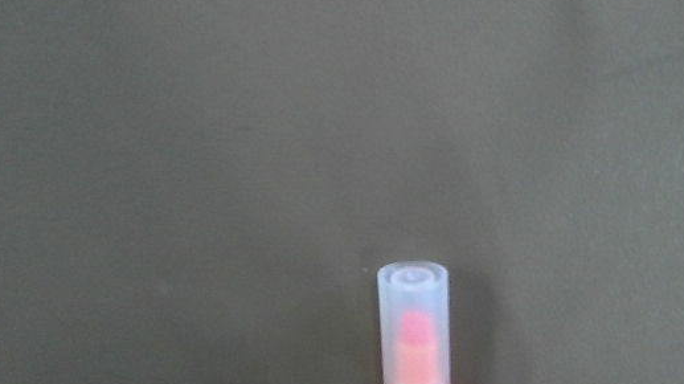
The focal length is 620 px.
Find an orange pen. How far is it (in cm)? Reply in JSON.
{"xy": [416, 371], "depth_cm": 14.0}
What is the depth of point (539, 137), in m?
0.14
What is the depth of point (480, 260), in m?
0.14
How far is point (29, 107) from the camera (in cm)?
14.1
